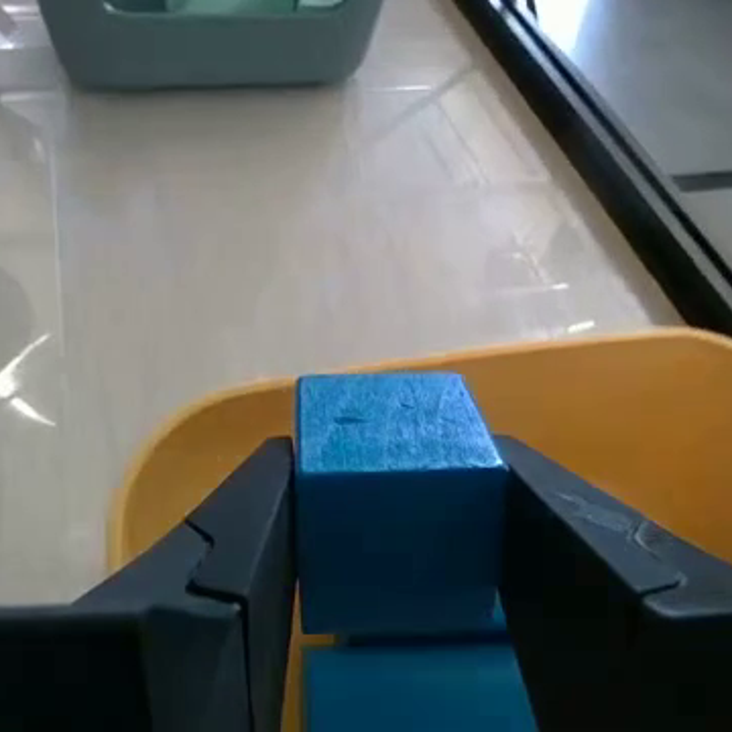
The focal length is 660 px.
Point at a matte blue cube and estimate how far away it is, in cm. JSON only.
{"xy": [399, 507], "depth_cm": 8.8}
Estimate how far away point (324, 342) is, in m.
0.217
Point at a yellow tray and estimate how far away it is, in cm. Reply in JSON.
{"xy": [661, 409], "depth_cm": 16.4}
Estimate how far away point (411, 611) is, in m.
0.095
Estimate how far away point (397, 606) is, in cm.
9.4
